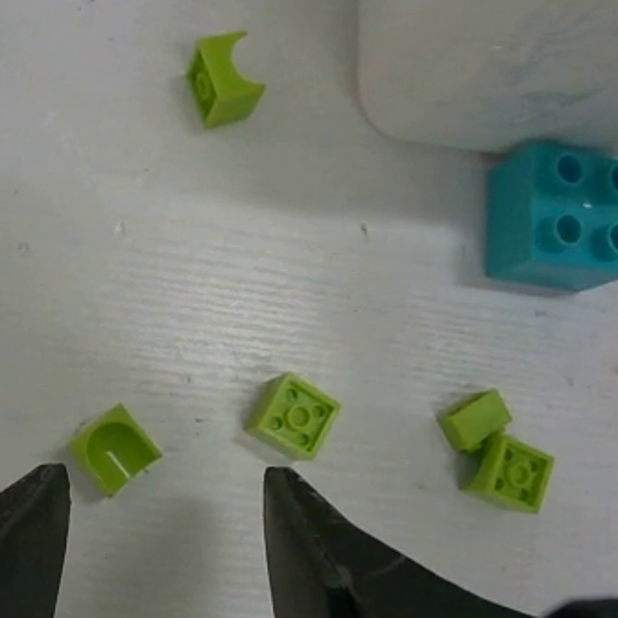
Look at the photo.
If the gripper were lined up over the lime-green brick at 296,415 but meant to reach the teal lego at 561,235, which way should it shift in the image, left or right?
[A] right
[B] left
A

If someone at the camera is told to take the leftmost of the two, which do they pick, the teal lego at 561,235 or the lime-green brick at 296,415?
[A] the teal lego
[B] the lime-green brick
B

